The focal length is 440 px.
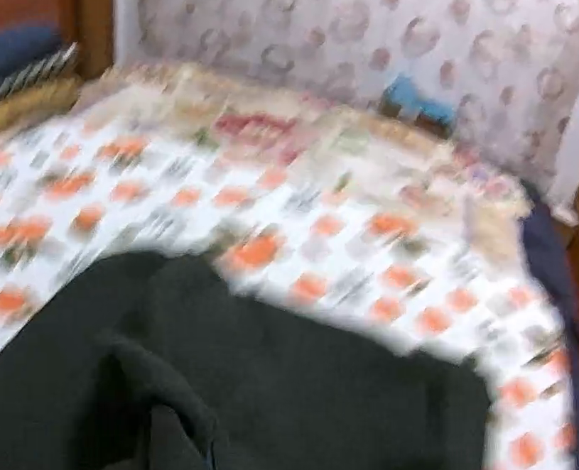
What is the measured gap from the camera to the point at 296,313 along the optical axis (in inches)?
10.02

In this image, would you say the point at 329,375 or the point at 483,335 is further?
the point at 483,335

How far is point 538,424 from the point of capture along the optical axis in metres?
0.25

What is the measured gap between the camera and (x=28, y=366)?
181 millimetres

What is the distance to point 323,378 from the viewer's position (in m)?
0.22

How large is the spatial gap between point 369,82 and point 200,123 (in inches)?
45.93

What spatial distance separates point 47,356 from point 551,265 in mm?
1130

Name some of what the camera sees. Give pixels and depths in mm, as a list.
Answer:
- black garment [329, 389]: 214 mm

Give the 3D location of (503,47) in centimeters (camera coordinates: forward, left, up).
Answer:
(171.0, -98.8, 86.1)

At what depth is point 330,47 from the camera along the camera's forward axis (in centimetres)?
197.9

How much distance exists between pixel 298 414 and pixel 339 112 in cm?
130.0

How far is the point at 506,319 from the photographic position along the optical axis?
0.33 metres

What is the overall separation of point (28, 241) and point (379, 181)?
89.5cm

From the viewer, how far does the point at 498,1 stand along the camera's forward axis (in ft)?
5.30

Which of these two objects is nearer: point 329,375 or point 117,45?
point 329,375

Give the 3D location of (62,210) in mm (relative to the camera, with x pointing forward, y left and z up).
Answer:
(321, 176, 25)

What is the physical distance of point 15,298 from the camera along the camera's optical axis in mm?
241

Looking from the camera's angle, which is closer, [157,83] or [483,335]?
[483,335]
